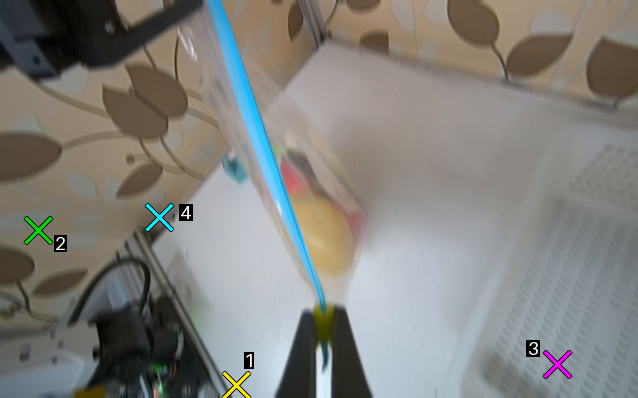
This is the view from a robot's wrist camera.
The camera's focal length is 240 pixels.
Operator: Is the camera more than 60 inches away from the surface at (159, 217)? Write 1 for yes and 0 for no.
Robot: 0
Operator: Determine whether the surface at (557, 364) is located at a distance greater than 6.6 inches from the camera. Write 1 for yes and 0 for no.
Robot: 1
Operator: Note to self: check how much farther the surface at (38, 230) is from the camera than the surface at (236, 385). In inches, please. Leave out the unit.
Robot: 3.4
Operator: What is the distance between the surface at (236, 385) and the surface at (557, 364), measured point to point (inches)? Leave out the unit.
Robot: 17.7
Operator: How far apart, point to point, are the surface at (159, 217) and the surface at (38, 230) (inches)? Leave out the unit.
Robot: 8.5
